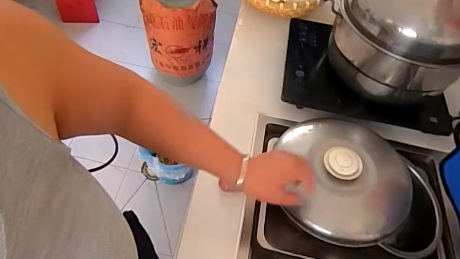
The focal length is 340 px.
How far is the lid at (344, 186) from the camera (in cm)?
66.3
